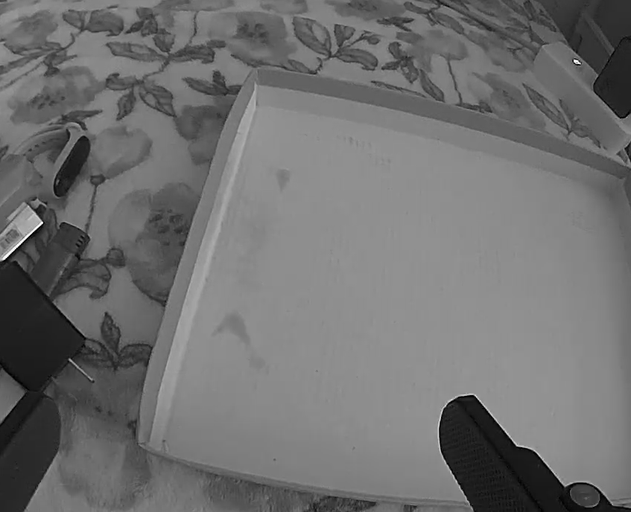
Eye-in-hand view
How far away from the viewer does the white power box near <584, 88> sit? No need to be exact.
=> 34 centimeters.
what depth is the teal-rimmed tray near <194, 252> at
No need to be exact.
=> 21 centimeters.
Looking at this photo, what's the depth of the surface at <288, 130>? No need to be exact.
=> 29 centimeters.
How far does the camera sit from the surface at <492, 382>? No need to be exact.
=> 22 centimeters.
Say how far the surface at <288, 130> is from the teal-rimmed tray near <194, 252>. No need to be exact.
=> 12 centimeters.
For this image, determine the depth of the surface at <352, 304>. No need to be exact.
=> 23 centimeters.
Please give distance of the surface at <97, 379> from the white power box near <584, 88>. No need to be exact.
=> 44 centimeters.
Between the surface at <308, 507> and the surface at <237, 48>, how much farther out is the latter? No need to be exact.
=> 15 centimeters.
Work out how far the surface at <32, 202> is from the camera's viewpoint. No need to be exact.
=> 23 centimeters.
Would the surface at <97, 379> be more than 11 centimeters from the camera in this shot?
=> Yes.
